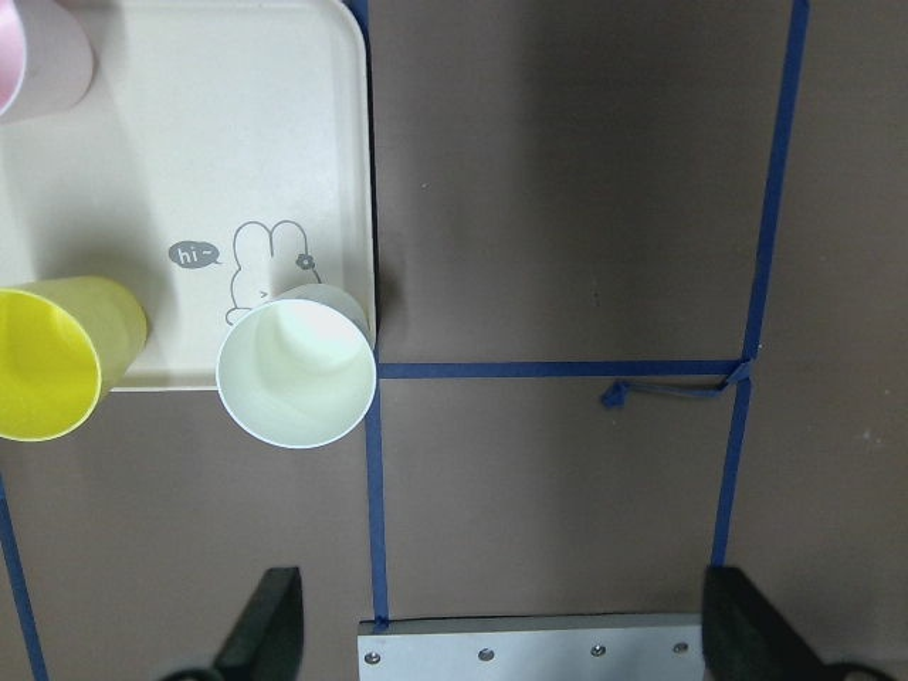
Estimate the vertical offset, in the gripper's frame, from the end-effector axis to the pale white IKEA cup @ (298, 375). Measure in inches.
0.5 inches up

If the gripper were to line up with the pale white IKEA cup @ (298, 375), would it shift left or right?
left

